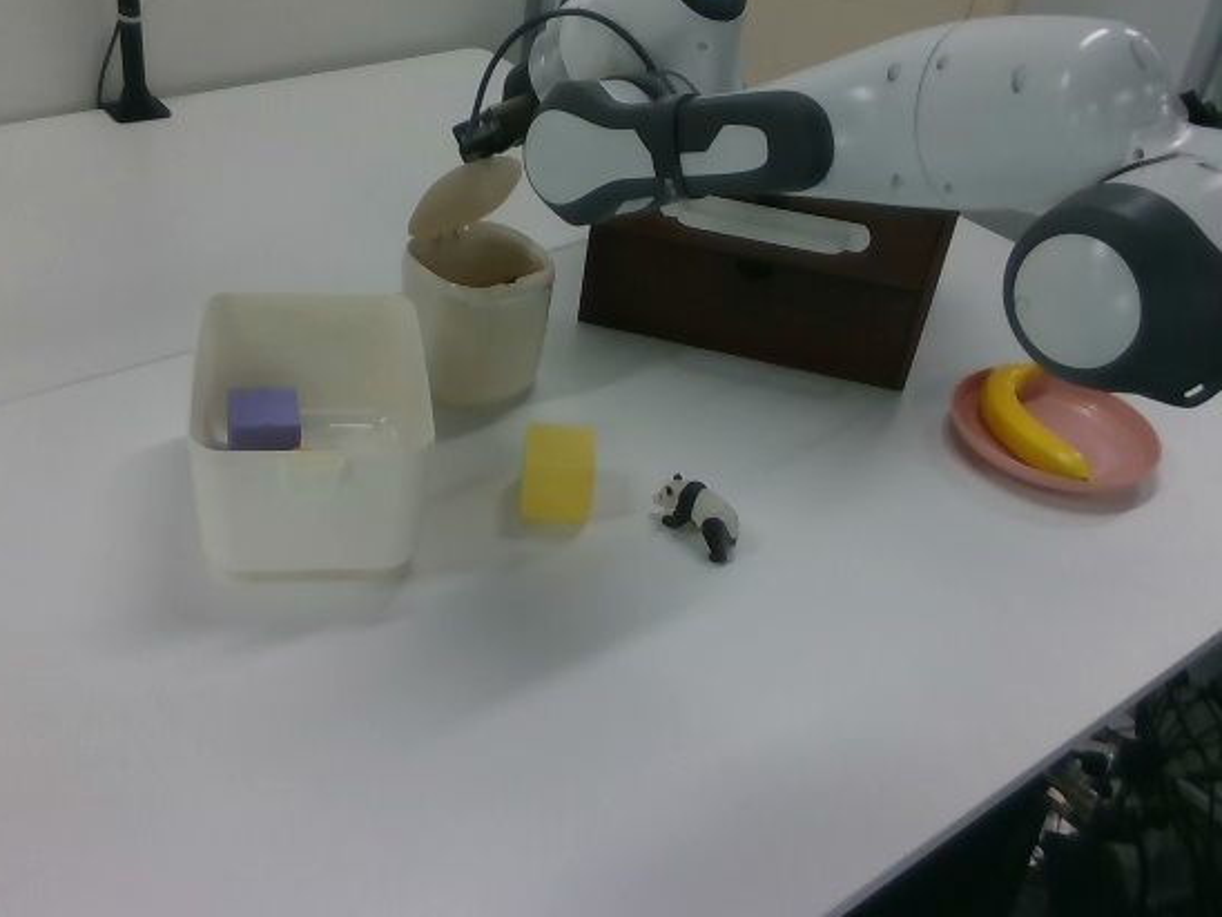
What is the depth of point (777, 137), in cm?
81.2
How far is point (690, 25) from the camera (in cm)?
94.4
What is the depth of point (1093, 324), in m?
0.65
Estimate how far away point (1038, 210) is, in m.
0.76
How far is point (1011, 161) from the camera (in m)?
0.73
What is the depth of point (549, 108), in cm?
94.0
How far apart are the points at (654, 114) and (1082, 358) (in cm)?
32.5
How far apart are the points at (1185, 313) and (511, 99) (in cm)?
61.1
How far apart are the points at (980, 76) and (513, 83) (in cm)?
45.8
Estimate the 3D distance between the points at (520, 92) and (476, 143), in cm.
7.3
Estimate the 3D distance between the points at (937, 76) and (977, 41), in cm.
2.8
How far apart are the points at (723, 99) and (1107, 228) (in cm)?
27.0
